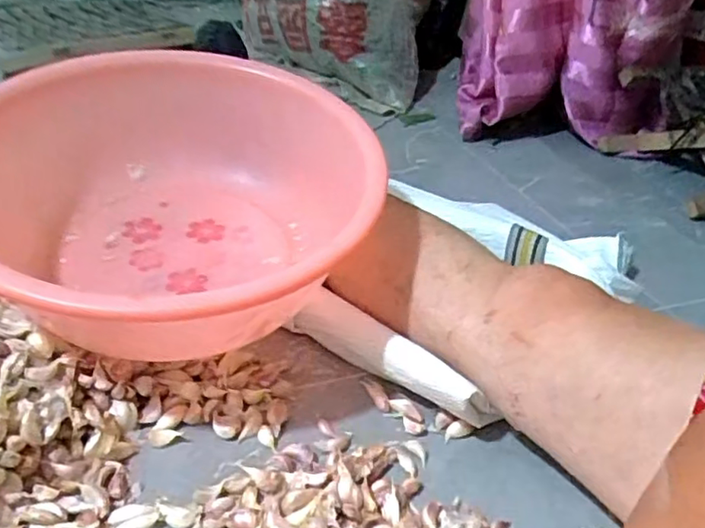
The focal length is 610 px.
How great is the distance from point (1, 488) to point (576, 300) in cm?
42.3

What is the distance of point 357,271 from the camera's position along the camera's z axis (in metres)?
0.560

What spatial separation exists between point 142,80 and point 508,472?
1.635 feet

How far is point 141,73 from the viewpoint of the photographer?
1.972ft

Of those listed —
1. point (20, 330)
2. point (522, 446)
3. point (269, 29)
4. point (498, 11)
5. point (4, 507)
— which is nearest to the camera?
point (4, 507)

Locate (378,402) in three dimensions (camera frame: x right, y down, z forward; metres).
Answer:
(0.022, 0.120, 0.534)

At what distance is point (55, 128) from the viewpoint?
0.576 metres

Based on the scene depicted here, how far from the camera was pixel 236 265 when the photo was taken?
588 millimetres

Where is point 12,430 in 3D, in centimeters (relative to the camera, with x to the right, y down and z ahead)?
(-23.7, 11.6, 42.6)

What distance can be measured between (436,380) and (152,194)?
36.0 centimetres

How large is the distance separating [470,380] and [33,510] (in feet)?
1.062

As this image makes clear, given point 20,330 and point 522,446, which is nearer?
point 20,330

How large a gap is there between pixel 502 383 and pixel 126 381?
0.958ft

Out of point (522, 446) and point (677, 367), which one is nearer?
point (677, 367)

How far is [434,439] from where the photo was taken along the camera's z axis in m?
0.510

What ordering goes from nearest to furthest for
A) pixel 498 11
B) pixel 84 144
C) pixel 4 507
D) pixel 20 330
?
pixel 4 507 < pixel 20 330 < pixel 84 144 < pixel 498 11

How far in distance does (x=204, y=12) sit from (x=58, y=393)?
3.904ft

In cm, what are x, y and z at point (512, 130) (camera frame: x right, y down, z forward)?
(25.3, -21.2, 96.0)

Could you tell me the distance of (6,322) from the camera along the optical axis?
0.467m

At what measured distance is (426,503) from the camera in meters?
0.459

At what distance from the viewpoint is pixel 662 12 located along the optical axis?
2.703 feet

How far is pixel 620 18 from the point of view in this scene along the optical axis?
82.3cm

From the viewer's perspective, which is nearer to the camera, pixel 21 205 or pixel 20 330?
pixel 20 330
